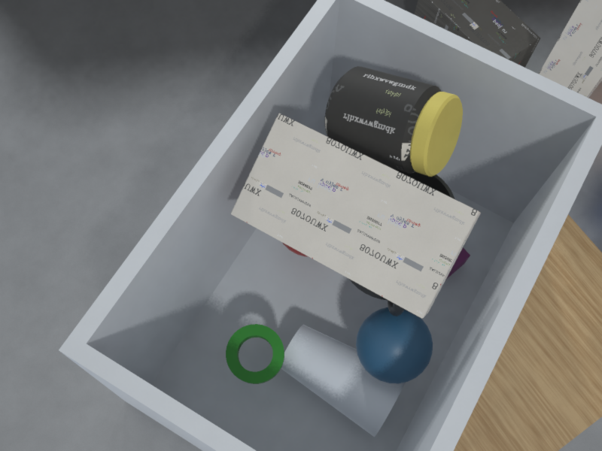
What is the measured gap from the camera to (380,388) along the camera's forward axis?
62.6 centimetres

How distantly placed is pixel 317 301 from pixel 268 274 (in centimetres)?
5.9

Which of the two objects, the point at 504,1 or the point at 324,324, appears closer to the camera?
the point at 324,324

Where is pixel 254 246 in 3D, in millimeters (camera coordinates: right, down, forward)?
(-49, 23, 744)

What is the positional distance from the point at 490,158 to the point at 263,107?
0.245 meters

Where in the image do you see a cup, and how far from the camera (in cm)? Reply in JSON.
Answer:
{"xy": [339, 378], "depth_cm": 63.3}

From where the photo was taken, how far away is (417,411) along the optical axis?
2.213ft

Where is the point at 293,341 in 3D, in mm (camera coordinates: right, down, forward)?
(-7, 107, 649)

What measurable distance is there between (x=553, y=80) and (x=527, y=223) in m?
0.183

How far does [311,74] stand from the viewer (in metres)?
0.647

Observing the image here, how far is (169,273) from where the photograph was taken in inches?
22.32

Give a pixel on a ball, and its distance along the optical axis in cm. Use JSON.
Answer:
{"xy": [394, 346], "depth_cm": 58.8}

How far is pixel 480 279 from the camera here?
736mm

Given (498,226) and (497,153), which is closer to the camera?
(497,153)

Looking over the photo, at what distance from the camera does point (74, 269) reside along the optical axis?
73.3 centimetres

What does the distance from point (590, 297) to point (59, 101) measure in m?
0.622

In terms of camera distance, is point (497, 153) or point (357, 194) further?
point (497, 153)

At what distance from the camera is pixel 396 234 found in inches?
20.72

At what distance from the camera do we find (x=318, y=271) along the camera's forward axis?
2.411ft
